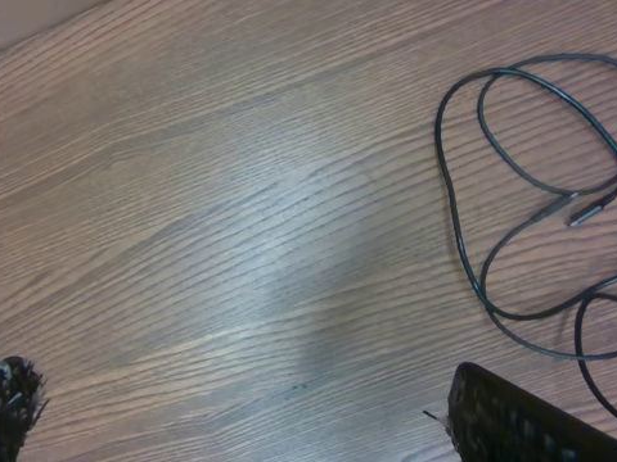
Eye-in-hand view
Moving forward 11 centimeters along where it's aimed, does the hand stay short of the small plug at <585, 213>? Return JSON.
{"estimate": true}
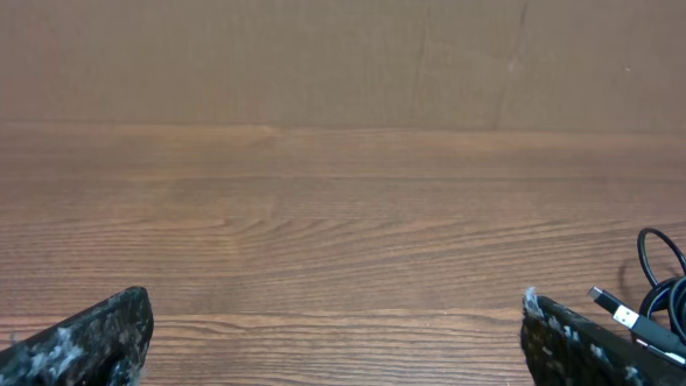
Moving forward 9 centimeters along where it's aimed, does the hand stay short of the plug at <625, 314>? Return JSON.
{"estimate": true}
